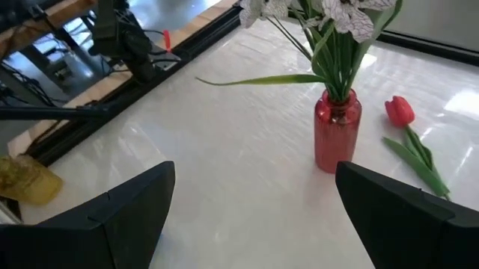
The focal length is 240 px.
Q1. If an object at the centre and the red vase were listed from right to left, would the red vase be listed after or before the centre object?
A1. Before.

Q2. Suppose the picture is shown in a mirror. Does the red vase then appear on the left?
A2. Yes.

